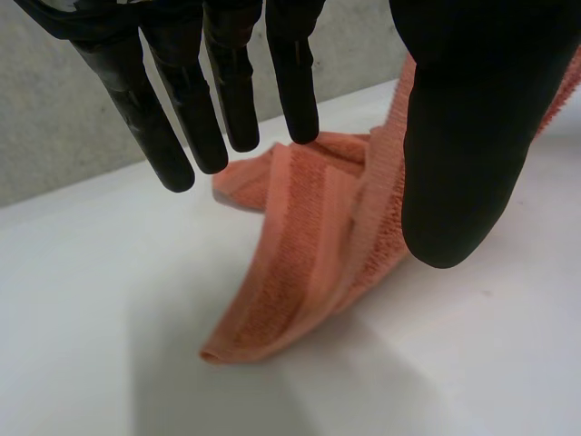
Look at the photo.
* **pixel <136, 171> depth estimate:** 59.7 cm
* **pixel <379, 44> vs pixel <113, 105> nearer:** Pixel <113, 105>
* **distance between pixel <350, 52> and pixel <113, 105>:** 48.9 cm
